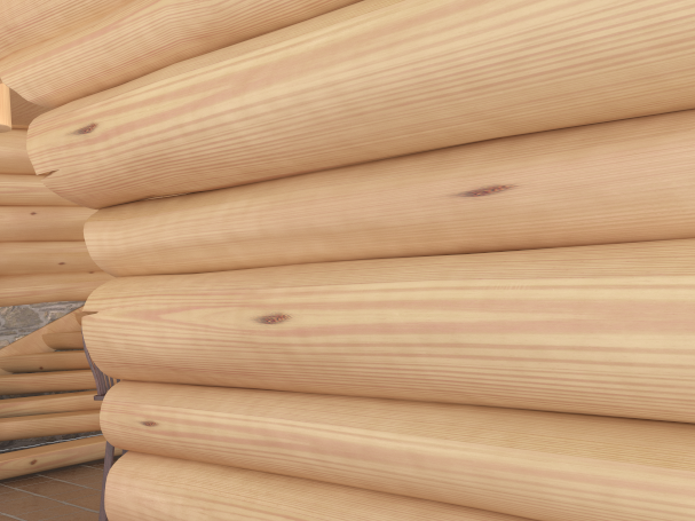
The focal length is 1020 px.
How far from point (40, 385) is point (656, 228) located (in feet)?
26.4

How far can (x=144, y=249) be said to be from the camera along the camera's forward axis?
4.22 meters

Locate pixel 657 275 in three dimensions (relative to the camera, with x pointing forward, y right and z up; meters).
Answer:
(2.42, 0.73, -0.04)

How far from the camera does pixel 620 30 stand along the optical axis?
240cm

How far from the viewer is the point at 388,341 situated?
118 inches

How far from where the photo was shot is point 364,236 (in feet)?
10.8

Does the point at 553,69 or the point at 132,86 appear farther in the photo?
the point at 132,86

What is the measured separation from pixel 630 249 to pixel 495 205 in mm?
425

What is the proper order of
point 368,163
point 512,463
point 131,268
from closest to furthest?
1. point 512,463
2. point 368,163
3. point 131,268

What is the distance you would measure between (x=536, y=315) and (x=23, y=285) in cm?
834

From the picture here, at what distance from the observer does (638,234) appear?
259 centimetres

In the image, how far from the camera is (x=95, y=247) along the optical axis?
178 inches

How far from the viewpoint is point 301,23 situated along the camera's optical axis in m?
3.40

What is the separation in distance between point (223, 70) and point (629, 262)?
1699 millimetres

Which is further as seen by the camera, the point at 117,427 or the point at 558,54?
the point at 117,427

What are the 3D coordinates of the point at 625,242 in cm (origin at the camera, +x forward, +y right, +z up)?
(265, 72, 5)

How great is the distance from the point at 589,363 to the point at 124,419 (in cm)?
234

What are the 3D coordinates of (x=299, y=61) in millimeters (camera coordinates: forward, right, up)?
(3238, -154, 636)

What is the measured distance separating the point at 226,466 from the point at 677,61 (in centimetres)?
231

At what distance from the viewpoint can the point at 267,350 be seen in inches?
136

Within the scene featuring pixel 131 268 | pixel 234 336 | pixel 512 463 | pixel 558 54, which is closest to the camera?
pixel 558 54

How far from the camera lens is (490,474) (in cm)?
278

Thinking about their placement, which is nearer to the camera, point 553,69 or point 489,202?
point 553,69
